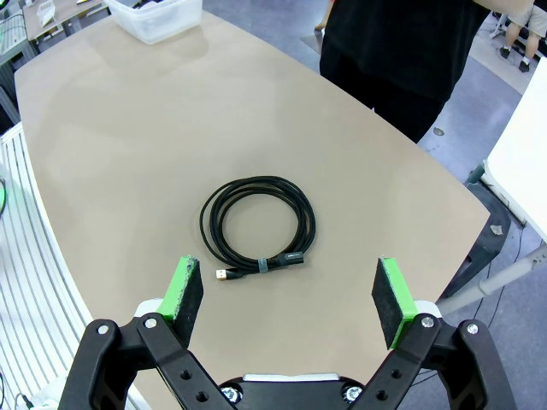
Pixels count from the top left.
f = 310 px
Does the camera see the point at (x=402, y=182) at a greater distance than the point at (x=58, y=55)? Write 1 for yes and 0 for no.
0
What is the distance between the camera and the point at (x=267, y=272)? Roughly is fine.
approximately 0.41 metres
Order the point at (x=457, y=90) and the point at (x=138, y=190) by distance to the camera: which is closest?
the point at (x=138, y=190)
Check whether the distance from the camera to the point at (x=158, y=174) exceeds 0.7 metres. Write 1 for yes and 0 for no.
0
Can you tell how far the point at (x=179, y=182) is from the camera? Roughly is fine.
approximately 0.47 metres
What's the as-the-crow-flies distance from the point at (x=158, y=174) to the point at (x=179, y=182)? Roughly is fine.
approximately 0.04 metres
